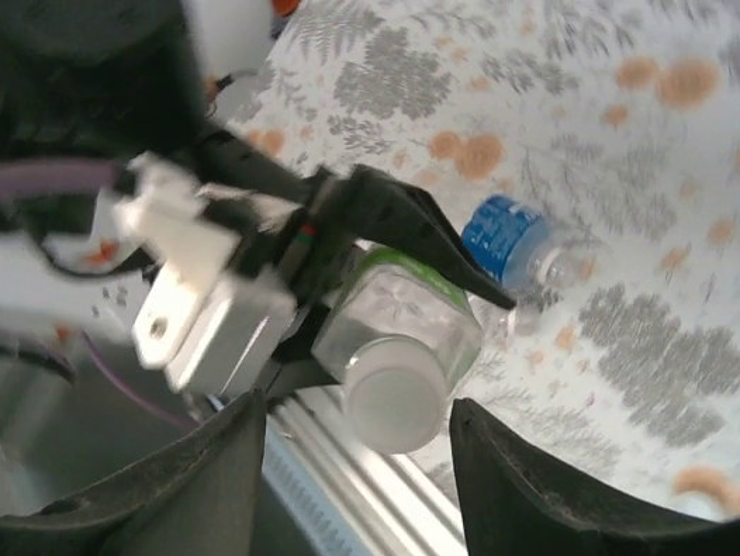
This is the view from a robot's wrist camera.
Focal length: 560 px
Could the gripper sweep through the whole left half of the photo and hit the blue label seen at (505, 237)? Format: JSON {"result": "no"}
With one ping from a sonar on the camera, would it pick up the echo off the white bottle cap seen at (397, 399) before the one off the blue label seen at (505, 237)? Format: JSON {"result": "yes"}
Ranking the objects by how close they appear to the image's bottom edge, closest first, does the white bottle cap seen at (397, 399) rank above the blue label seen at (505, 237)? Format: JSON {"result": "yes"}
